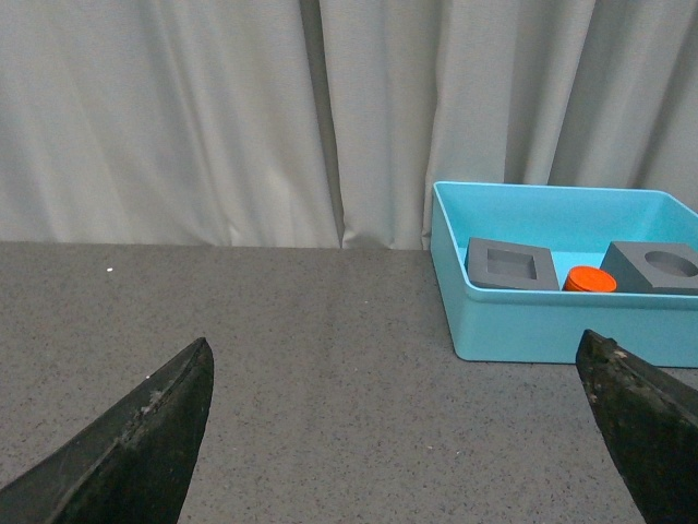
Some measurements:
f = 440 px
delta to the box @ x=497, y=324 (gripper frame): Right by 13.6 cm / down by 19.2 cm / forward by 25.9 cm
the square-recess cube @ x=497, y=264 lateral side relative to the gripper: Right
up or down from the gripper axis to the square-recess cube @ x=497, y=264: Down
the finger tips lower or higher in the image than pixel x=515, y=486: Higher
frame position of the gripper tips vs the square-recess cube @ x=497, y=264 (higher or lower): Lower
